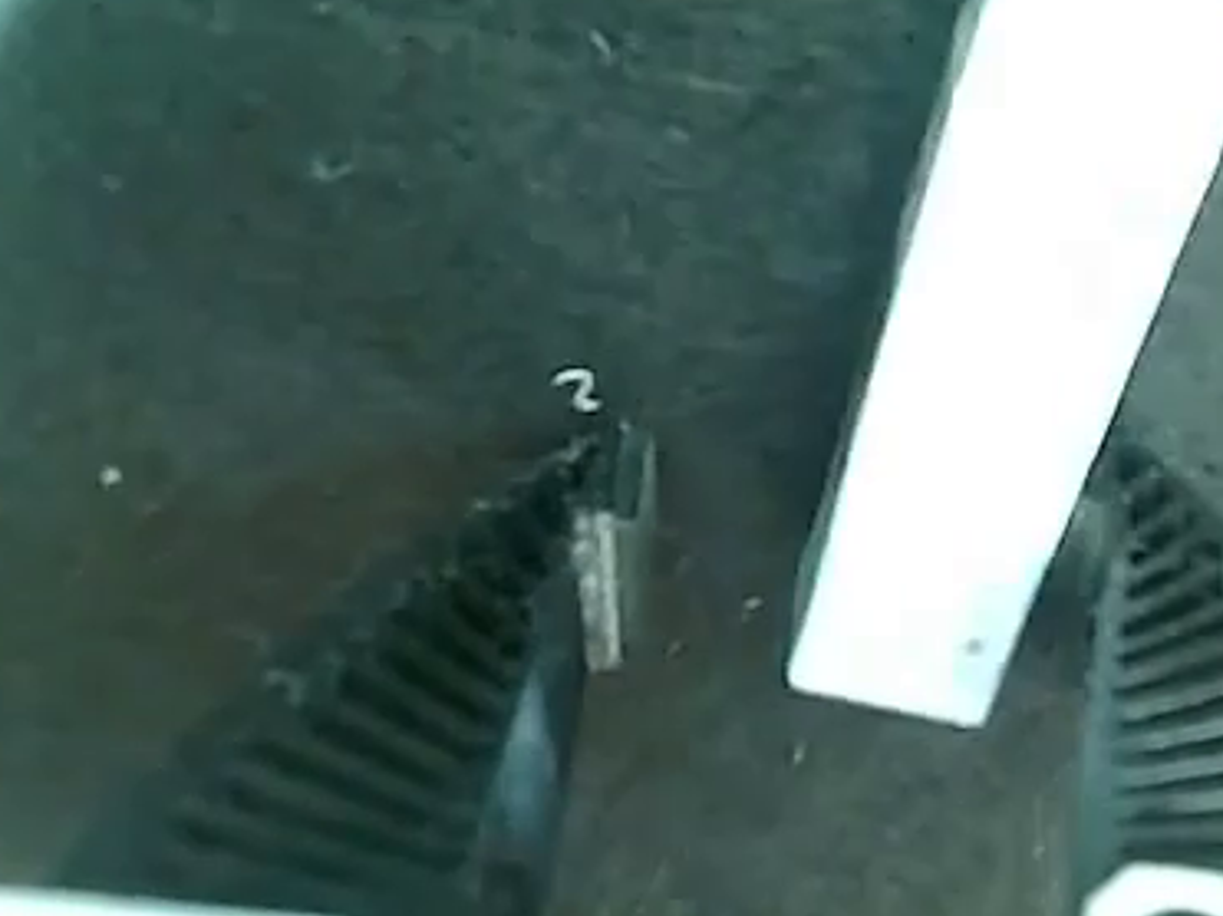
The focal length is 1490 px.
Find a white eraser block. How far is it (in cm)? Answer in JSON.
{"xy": [1112, 34], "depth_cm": 10.2}
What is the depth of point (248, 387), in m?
0.142
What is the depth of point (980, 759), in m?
0.159
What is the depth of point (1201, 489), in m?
0.138
